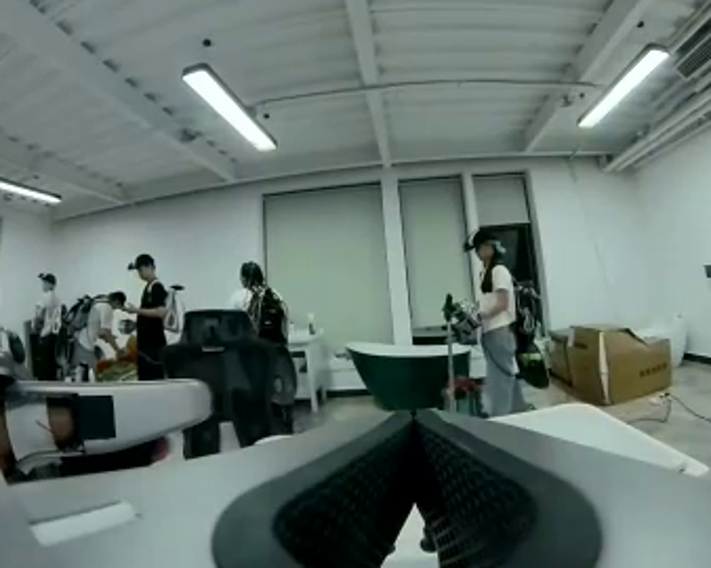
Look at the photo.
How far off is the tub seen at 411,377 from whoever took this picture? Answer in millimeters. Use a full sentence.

Measured from the camera, the tub seen at 411,377 is 2810 millimeters away.

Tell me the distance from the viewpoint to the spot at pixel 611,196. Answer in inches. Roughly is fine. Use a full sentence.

Measured from the camera, the spot at pixel 611,196 is 120 inches away.

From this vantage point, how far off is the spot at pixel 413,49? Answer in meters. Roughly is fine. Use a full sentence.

The depth of the spot at pixel 413,49 is 1.87 meters.

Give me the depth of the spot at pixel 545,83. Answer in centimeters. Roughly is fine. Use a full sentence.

From the viewpoint of this photo, the spot at pixel 545,83 is 181 centimeters away.

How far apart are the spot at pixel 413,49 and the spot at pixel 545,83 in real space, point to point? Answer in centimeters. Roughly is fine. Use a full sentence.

The vector from the spot at pixel 413,49 to the spot at pixel 545,83 has a length of 104 centimeters.

